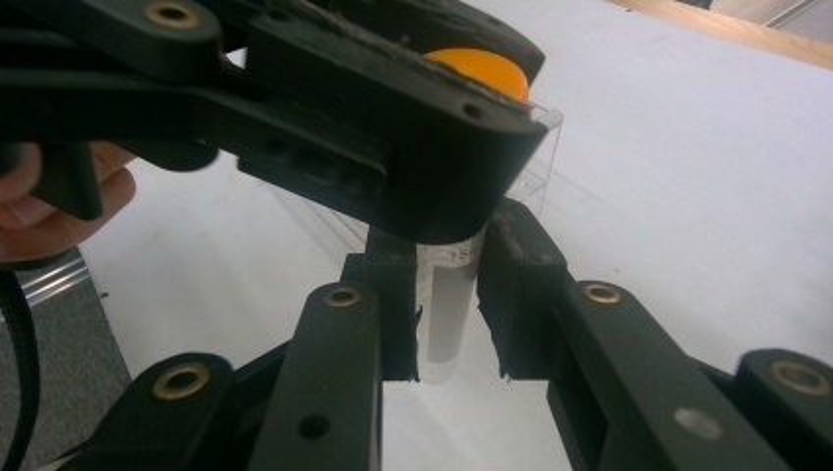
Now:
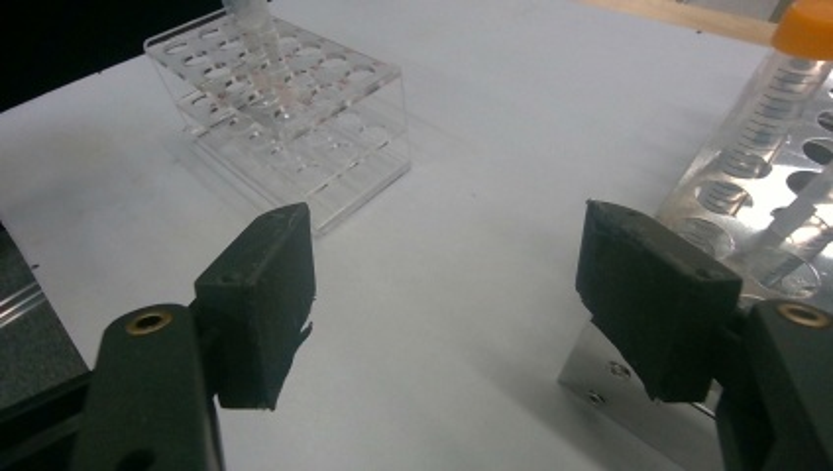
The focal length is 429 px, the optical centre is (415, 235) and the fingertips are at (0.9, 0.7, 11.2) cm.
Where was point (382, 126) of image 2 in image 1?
[521, 181]
